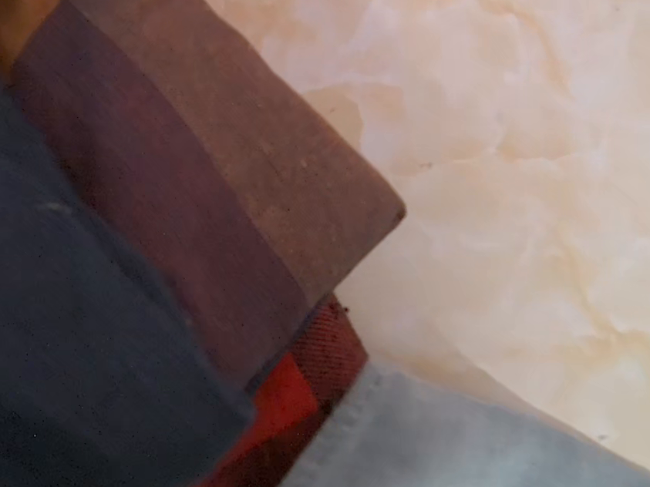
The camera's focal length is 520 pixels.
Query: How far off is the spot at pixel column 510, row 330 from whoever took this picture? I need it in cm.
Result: ~14.7 cm.
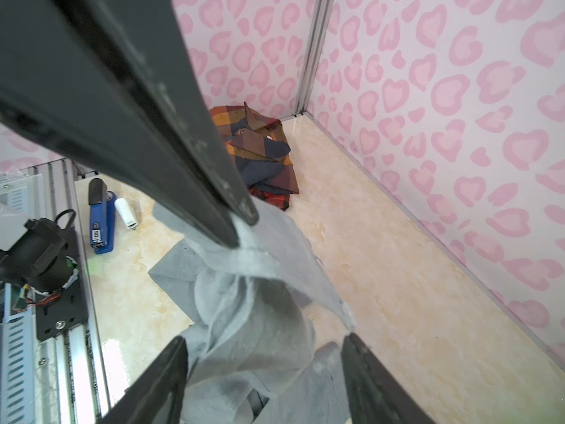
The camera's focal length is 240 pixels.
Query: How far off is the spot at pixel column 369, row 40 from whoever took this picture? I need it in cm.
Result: ~61.3 cm.
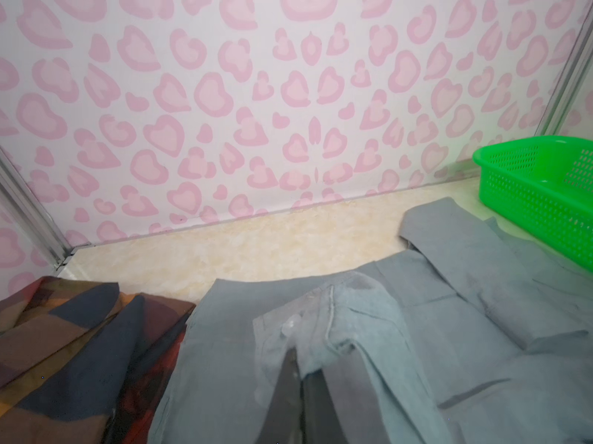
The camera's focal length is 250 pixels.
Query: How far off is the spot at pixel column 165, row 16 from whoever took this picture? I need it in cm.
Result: ~40.8 cm.
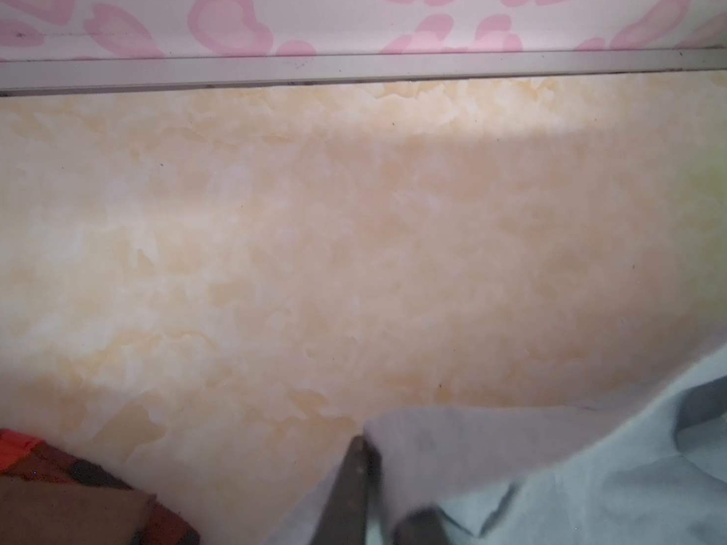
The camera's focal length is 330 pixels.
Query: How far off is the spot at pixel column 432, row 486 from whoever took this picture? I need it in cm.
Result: ~7.3 cm.
